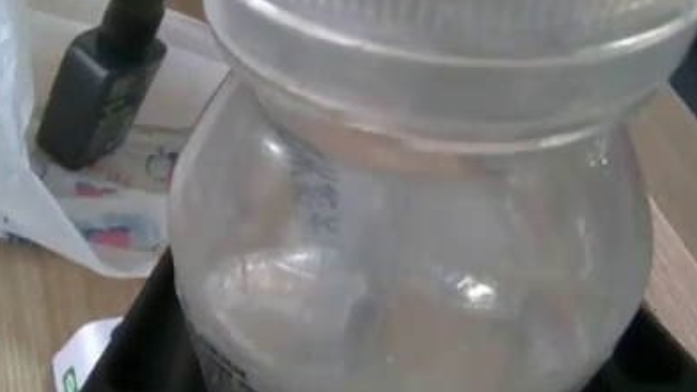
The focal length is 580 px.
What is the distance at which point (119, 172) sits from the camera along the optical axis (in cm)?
43.4

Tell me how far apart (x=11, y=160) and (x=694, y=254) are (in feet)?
1.086

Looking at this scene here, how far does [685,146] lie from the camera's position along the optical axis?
1.229 ft

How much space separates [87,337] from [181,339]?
0.246 meters

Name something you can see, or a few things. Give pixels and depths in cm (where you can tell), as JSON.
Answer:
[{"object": "scanner", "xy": [94, 391], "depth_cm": 7.4}, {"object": "jar", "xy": [414, 281]}]

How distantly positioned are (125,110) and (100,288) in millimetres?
124

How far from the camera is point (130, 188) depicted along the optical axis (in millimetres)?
431

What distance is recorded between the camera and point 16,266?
345mm

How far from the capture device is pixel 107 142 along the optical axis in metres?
0.417

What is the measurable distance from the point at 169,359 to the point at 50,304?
1.019 ft

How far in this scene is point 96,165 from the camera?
423mm

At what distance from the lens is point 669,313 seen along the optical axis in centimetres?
26.2

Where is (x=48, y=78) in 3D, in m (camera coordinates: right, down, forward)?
(-0.216, -0.084, 0.408)

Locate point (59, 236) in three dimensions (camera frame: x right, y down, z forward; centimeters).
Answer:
(-15.9, 2.2, 30.6)

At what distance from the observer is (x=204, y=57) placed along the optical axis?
0.447 m
